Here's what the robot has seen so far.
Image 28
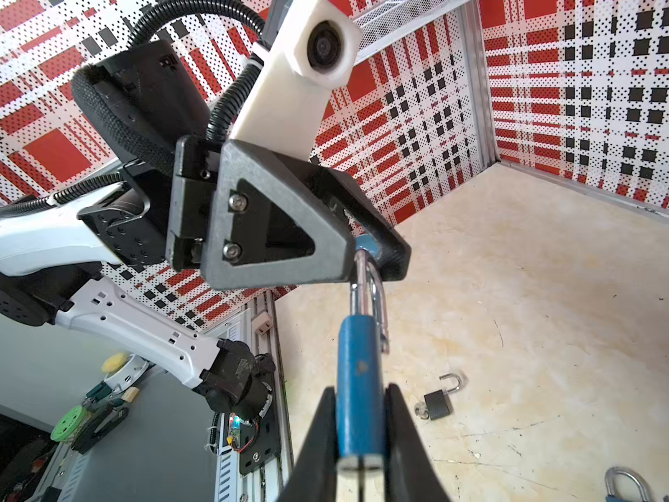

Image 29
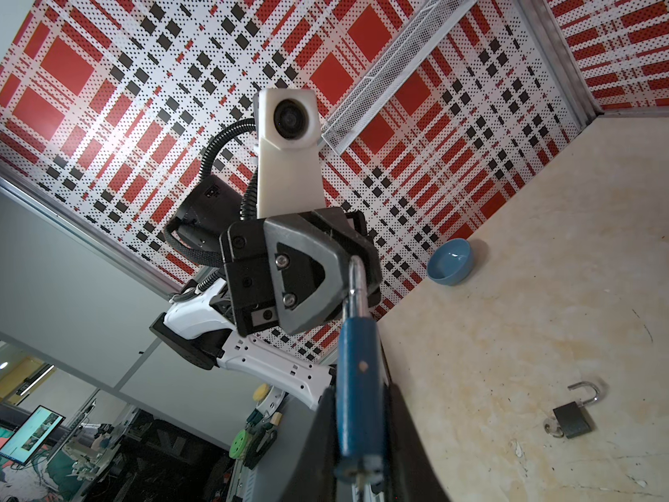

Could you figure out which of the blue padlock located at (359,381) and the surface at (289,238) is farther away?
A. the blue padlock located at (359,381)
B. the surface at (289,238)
B

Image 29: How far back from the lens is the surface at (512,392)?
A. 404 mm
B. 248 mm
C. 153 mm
A

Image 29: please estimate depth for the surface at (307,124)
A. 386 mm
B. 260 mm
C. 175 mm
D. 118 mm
C

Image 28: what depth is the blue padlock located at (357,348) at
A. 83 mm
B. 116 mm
A

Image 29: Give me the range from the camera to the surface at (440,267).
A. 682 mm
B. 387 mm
A

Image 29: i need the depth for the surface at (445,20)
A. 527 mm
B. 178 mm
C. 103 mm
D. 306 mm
A

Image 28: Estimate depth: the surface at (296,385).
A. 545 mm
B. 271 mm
A

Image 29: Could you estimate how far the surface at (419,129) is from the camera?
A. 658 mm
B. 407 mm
A

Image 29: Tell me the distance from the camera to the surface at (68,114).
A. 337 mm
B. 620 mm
B

